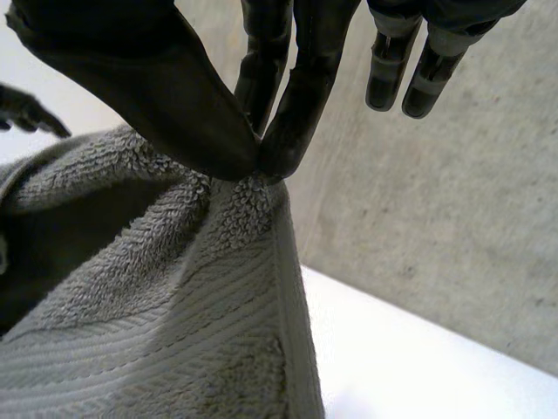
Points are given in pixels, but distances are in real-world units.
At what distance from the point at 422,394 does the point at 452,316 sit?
203 millimetres

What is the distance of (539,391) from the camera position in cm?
50.9

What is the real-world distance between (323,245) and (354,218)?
0.286ft

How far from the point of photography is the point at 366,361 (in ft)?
1.635

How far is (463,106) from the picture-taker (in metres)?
0.590

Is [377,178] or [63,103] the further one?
[63,103]

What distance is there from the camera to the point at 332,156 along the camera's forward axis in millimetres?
703

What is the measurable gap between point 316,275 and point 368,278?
10.3cm

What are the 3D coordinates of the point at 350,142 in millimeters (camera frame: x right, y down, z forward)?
(149, -127, 684)

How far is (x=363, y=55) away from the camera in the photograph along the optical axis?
66.4 centimetres

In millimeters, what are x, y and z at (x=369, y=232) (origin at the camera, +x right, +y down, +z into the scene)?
(183, 51, 676)

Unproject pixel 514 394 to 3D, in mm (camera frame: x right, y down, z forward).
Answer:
(346, 272, 493)

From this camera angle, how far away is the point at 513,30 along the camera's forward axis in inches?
21.69

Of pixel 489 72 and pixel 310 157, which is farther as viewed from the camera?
pixel 310 157

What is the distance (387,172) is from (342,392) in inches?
15.51

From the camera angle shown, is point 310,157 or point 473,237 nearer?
point 473,237

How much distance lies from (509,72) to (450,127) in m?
0.119

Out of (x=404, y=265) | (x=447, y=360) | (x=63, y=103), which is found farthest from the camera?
(x=63, y=103)

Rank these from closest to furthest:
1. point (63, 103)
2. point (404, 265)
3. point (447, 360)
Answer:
1. point (447, 360)
2. point (404, 265)
3. point (63, 103)

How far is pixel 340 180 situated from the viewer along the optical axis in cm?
69.8

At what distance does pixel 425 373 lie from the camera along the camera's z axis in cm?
49.9

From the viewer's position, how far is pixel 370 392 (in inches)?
17.57

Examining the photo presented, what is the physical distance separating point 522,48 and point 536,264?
348 mm
